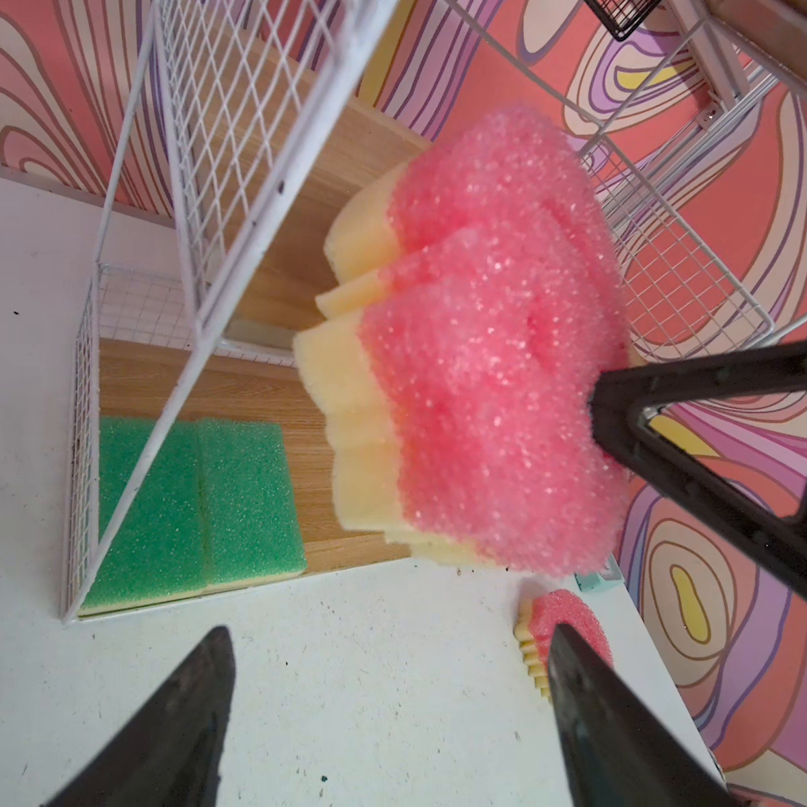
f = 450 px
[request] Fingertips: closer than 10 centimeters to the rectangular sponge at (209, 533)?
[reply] No
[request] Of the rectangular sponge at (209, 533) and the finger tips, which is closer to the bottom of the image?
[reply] The finger tips
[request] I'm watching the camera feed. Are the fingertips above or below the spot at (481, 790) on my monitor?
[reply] Above
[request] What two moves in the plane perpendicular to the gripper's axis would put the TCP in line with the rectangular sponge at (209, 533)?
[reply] Left by 11.9 centimeters / down by 12.3 centimeters
